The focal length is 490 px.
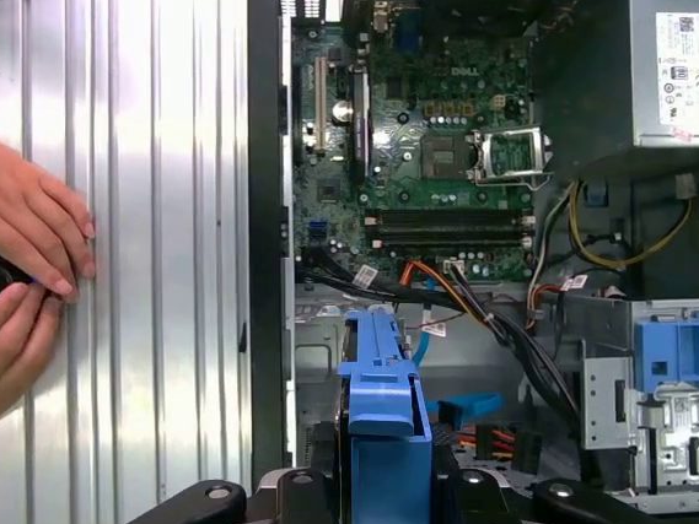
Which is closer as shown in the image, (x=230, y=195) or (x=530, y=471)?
(x=530, y=471)

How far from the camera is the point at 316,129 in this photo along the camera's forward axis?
0.45m

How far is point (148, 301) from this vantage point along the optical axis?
0.46m

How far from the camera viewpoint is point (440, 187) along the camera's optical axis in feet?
1.52

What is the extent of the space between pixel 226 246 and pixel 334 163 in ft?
0.42

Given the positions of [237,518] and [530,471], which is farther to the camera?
[530,471]

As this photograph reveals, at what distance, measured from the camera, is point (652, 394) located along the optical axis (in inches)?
12.77

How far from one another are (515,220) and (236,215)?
265 millimetres

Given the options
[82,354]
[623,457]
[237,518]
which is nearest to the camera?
[237,518]

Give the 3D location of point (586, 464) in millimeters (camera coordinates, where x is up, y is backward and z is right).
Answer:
(-143, -341, 167)

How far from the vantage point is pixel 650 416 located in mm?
319

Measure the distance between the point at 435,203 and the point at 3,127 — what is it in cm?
41.5

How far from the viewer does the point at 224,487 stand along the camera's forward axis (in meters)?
0.11

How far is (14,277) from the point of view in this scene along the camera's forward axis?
40.9 cm

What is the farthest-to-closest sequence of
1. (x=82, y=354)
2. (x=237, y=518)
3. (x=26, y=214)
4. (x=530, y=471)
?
(x=82, y=354) → (x=26, y=214) → (x=530, y=471) → (x=237, y=518)

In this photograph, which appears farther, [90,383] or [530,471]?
[90,383]

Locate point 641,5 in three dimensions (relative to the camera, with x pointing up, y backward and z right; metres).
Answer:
(0.178, -0.334, 0.203)

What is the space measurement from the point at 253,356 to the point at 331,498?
19.5cm

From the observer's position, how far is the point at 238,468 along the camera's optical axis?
464 mm

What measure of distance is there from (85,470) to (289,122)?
38.6 cm

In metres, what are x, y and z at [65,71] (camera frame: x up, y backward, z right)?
(0.181, -0.458, -0.270)

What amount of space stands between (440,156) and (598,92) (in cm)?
14.3

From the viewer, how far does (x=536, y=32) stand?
1.526 ft
